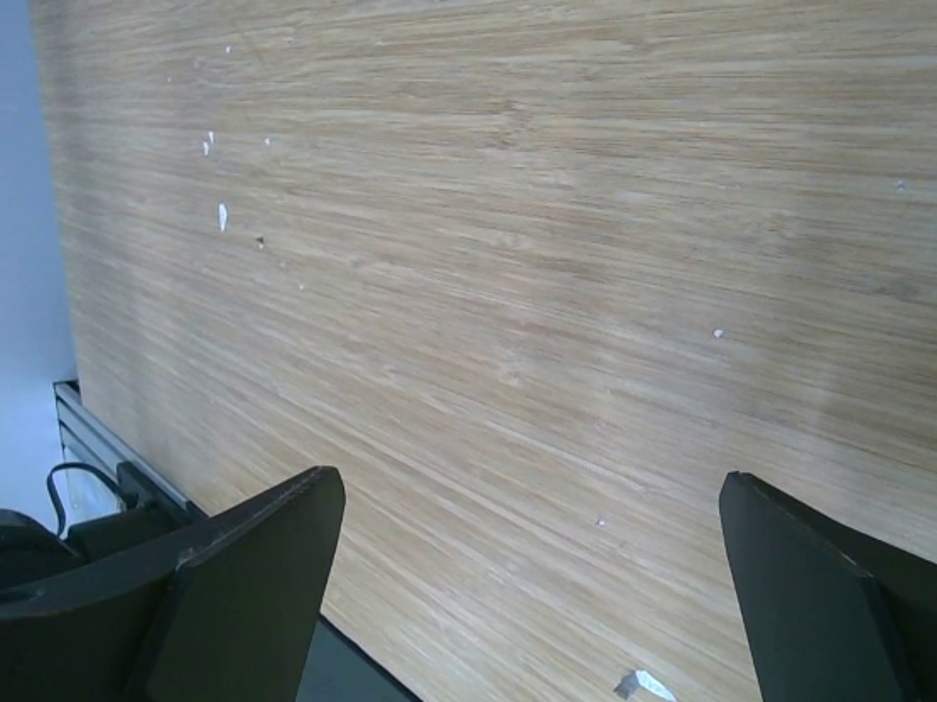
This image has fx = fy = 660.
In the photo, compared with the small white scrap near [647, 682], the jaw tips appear higher.
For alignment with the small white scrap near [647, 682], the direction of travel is right.
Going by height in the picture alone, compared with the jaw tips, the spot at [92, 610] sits lower.
